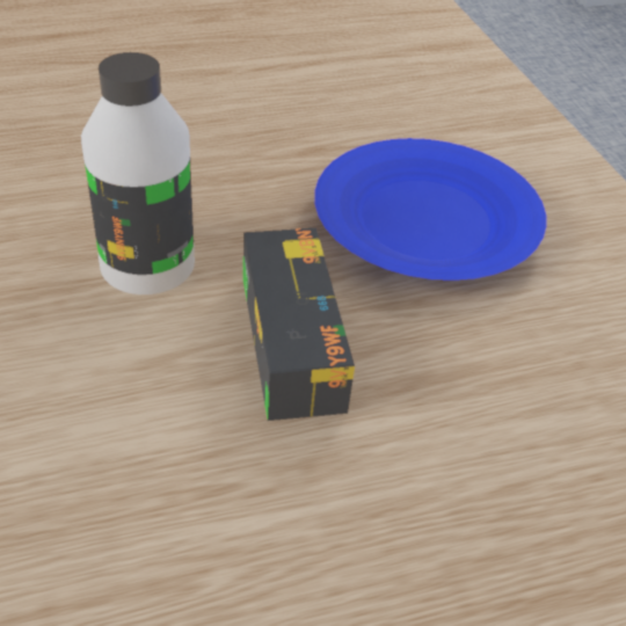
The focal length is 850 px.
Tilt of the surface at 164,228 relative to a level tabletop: 90°
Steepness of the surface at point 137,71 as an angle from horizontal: 0°
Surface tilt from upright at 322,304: 90°
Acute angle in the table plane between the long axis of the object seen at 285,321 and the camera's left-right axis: 80°
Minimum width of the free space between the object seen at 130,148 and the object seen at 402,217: 7.7 cm
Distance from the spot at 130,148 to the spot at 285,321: 11.5 cm
